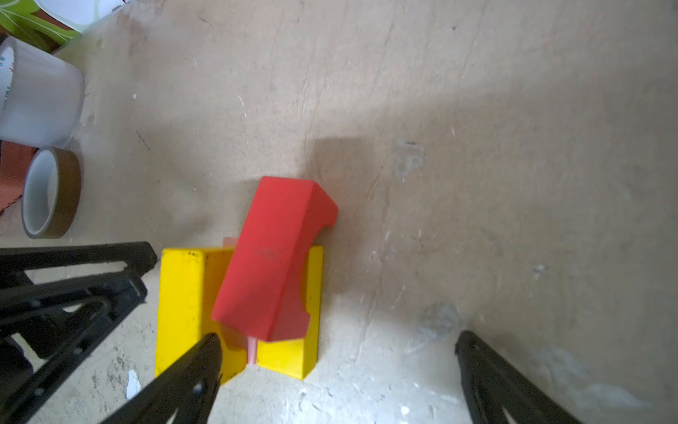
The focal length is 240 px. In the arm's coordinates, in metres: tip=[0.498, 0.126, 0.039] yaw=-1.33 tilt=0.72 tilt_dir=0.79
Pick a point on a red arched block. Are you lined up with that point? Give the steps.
Red arched block: pixel (271, 257)
Going straight down, the gripper lands at: (356, 327)
Error right in the image: about -0.022 m
Error up in the image: about 0.033 m
Image right, in the arm's axes = (cos(yaw), sin(yaw)) = (cos(-1.33), sin(-1.33)) = (0.238, -0.971)
Image up, in the arm's axes = (-sin(yaw), cos(yaw)) = (0.971, 0.238)
Move = error right * image right + error up * image up = -0.022 * (0.238, -0.971) + 0.033 * (0.971, 0.238) = (0.027, 0.029) m
New position = tip + move = (0.498, 0.126) + (0.027, 0.029) = (0.525, 0.155) m
Distance to move = sqrt(0.027^2 + 0.029^2) = 0.040 m
Lined up (within 0.02 m)? 0.040 >= 0.02, so no
